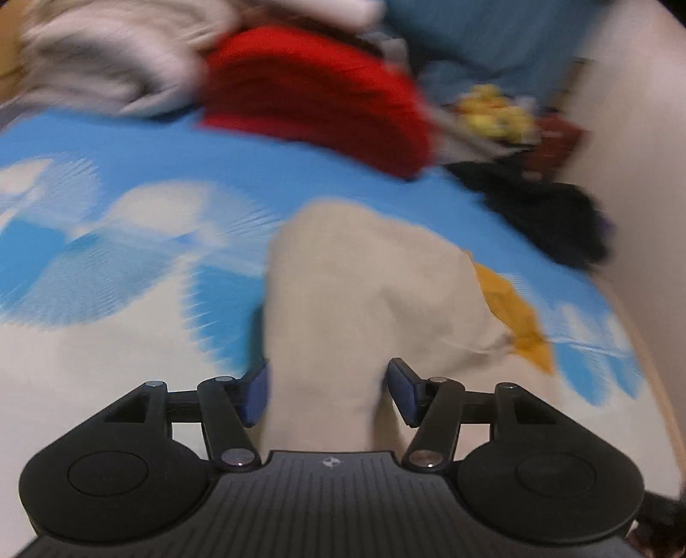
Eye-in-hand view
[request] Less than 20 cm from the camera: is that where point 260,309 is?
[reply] Nope.
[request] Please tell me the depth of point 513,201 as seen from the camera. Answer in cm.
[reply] 90.3 cm.
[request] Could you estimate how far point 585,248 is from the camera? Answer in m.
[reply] 0.835 m.
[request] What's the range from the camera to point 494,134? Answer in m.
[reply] 1.121 m.
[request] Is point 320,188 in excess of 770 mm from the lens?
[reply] Nope.
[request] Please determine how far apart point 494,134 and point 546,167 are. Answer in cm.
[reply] 34.9 cm.
